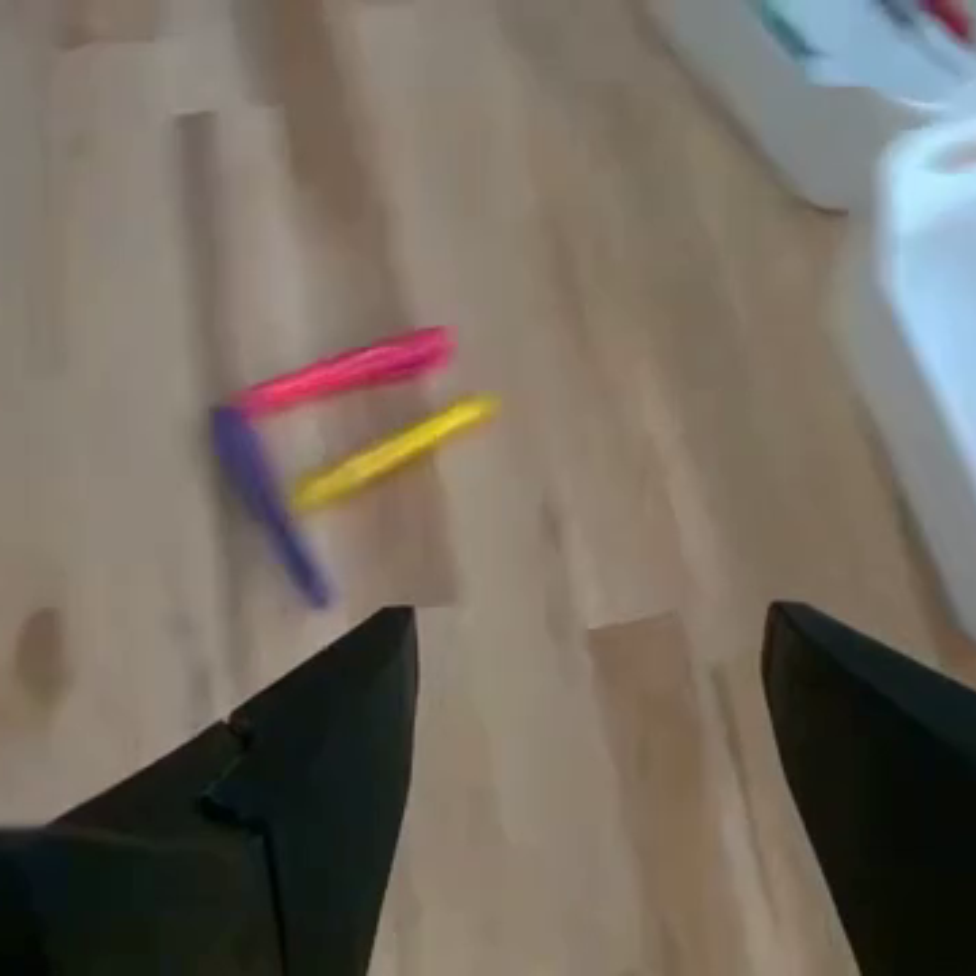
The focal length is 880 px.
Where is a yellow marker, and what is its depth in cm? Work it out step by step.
Position in the image: (413, 443)
Edge pixels: (293, 503), (496, 401)
Span in pixels = √((496 − 293)² + (503 − 401)²) = 227 px
Actual span ≈ 8.9 cm
Distance from the camera = focal length × actual span ÷ span in pixels = 880 × 8.9 ÷ 227 = 34.5 cm
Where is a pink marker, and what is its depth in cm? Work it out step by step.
Position in the image: (383, 364)
Edge pixels: (238, 407), (451, 343)
Span in pixels = √((451 − 238)² + (407 − 343)²) = 222 px
Actual span ≈ 8.7 cm
Distance from the camera = focal length × actual span ÷ span in pixels = 880 × 8.7 ÷ 222 = 34.5 cm
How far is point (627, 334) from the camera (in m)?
0.368
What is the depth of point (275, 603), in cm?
32.6
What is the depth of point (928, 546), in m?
0.346
